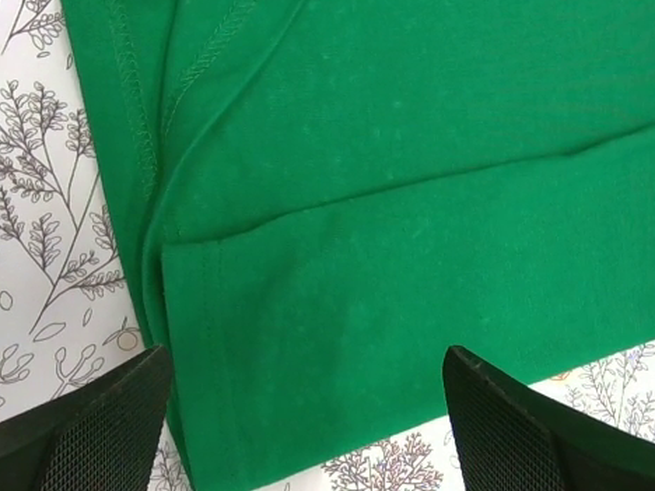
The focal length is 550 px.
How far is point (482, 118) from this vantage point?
228mm

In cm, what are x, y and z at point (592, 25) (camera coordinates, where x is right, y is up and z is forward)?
(11.2, 9.3, 24.2)

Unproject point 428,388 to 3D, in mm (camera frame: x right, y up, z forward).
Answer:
(41, -58, 222)

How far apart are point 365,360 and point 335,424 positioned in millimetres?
28

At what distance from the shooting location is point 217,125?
0.639ft

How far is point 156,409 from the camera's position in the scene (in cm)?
13.1

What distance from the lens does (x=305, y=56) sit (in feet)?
0.673

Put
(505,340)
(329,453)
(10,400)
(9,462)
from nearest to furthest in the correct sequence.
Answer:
1. (9,462)
2. (10,400)
3. (329,453)
4. (505,340)

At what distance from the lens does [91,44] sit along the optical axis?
0.599 ft

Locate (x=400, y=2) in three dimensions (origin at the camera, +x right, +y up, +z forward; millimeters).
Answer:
(28, 92, 216)

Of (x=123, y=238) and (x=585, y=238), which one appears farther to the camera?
(x=585, y=238)

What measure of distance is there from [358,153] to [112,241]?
0.095m

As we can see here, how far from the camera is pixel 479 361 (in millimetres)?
129

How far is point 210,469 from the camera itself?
0.628 feet

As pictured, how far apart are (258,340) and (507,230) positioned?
112 mm

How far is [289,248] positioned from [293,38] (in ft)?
0.248

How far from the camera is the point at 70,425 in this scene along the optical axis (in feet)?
0.285

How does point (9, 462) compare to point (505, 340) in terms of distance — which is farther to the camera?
point (505, 340)

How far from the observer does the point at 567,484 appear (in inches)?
2.99

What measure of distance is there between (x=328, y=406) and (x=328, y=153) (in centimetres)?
9.6

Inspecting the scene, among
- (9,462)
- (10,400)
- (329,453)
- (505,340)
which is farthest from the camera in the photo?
(505,340)

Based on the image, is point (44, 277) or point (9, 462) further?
point (44, 277)

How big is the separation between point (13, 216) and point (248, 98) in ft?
0.292
